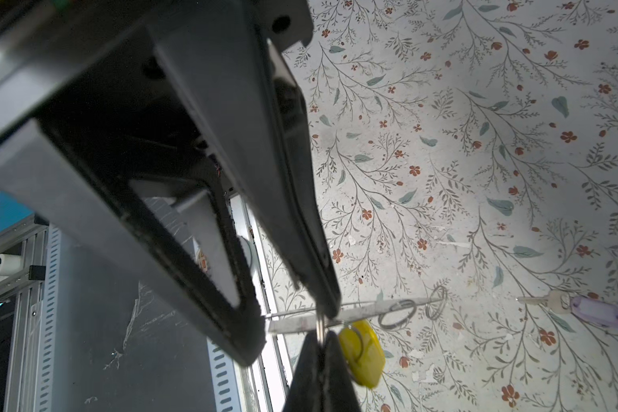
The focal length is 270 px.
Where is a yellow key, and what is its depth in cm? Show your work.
Position in the image: (362, 353)
Edges: (352, 323), (376, 386)
Size in the image = sqrt((376 - 352)^2 + (386 - 323)^2) = 67 px
Actual size: about 2.4 cm
Distance from the camera = focal length * actual size / size in the image = 270 * 2.4 / 67 = 9.7 cm
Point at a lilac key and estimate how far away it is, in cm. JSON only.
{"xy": [583, 308], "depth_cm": 30.3}
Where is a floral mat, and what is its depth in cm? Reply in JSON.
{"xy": [492, 127], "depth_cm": 39.4}
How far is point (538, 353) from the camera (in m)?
0.31
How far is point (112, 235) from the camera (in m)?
0.07
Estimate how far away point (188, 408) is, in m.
0.41
